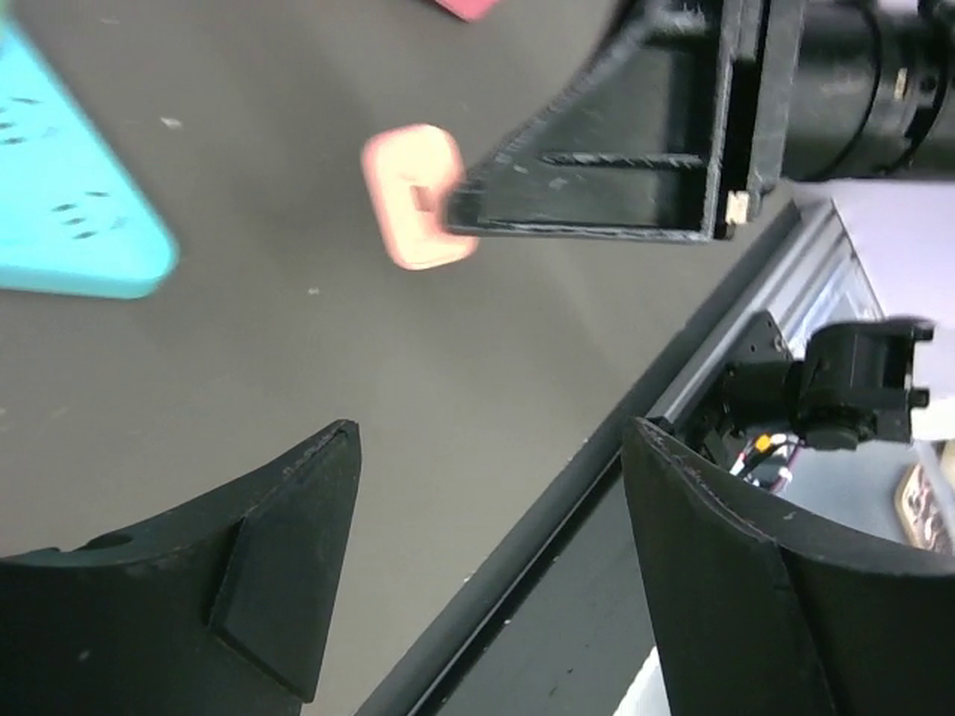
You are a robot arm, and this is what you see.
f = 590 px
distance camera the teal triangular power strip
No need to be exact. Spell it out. twenty-three centimetres
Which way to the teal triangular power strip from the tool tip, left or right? left
